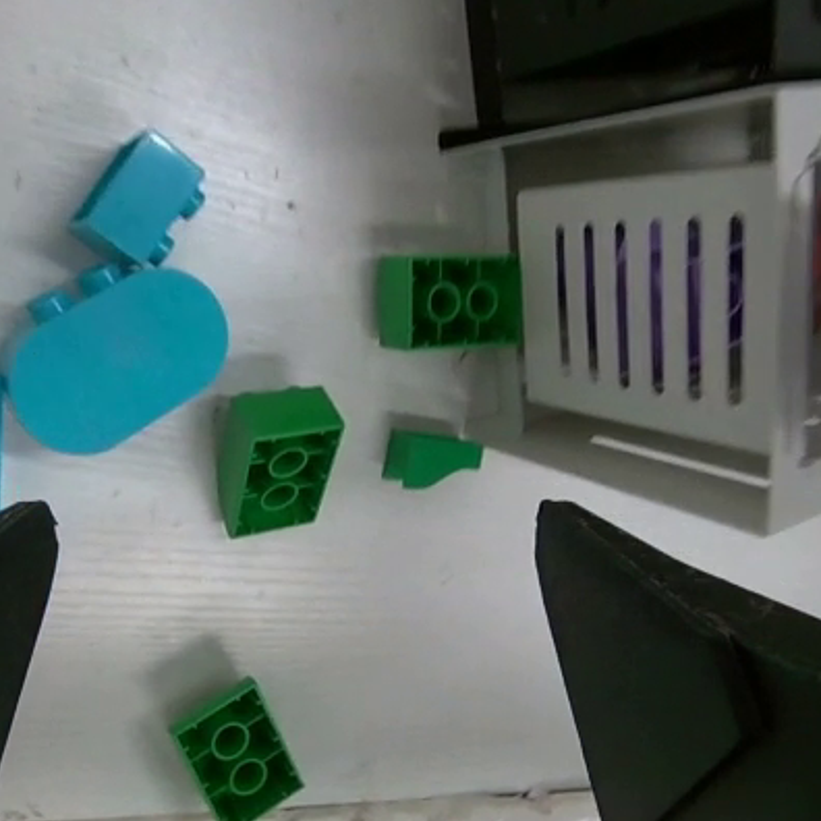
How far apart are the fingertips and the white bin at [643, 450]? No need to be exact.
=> 17cm
